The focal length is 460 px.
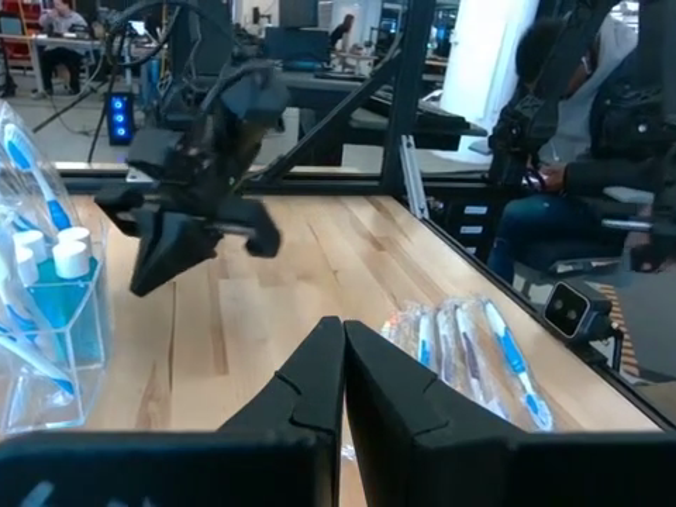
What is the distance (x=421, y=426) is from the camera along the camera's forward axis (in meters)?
0.061

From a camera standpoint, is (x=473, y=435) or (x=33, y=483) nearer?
(x=33, y=483)

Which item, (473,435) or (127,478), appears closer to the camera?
(127,478)

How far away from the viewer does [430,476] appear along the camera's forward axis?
0.056 metres

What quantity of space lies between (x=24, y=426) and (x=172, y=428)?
0.086 meters

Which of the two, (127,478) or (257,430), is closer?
(127,478)

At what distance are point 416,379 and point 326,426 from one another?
0.84 inches

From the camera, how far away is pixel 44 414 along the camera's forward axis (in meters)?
0.257

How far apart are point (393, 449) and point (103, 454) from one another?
0.153ft

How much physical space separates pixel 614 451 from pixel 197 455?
32 mm

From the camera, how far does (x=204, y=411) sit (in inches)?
10.68

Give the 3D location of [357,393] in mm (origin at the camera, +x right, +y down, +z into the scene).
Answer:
(4, 27, 89)

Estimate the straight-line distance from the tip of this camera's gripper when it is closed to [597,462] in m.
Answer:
0.076

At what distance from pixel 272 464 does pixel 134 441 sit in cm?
1.1

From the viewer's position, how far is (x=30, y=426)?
0.251 meters

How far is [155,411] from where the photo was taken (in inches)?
10.50

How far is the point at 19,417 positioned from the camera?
0.825 feet

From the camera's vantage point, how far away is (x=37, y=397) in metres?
0.262

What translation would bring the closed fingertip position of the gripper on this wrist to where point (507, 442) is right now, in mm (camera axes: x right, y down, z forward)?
(13, -4, -71)

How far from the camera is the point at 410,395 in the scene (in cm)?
6.9

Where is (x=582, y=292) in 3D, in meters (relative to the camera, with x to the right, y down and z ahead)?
(0.225, 0.036, 0.439)

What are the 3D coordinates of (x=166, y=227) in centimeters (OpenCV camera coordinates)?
(-13.3, -2.0, 34.4)

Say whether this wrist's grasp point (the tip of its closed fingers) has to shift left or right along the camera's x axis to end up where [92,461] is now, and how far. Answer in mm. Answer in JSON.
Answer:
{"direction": "left", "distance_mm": 20}
